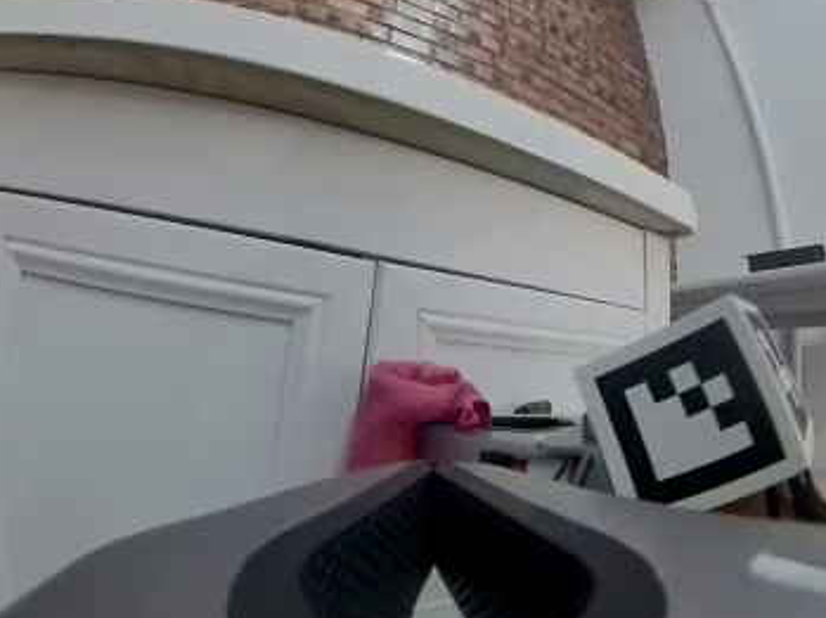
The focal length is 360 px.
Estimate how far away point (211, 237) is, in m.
0.215
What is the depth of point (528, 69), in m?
1.013
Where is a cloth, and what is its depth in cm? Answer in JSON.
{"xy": [408, 396], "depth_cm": 21.0}
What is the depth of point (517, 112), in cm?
27.3
